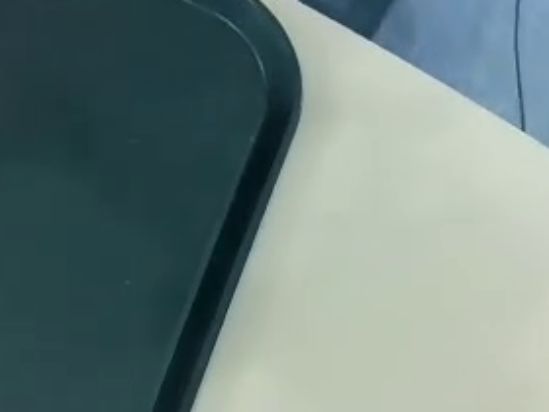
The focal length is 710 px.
What is the distance between the camera and the surface at x=308, y=20?
(a) 17 centimetres
(b) 36 centimetres
Answer: b
depth of the surface at x=506, y=358
(a) 54 centimetres
(b) 36 centimetres
(c) 120 centimetres
(d) 80 centimetres
Answer: b
I'm trying to tell which is farther from the camera, the surface at x=132, y=181 or the surface at x=540, y=67.
(a) the surface at x=540, y=67
(b) the surface at x=132, y=181
Answer: a
Give an estimate of the distance between the surface at x=544, y=36 and the surface at x=289, y=134.
(a) 213 centimetres
(b) 141 centimetres
(c) 321 centimetres
Answer: b
Please report the distance between the lens and the surface at x=193, y=8.
(a) 97 centimetres
(b) 20 centimetres
(c) 58 centimetres
(d) 34 centimetres
Answer: d
which one closer to camera, the surface at x=289, y=134 or the surface at x=544, y=36?
(a) the surface at x=289, y=134
(b) the surface at x=544, y=36
Answer: a
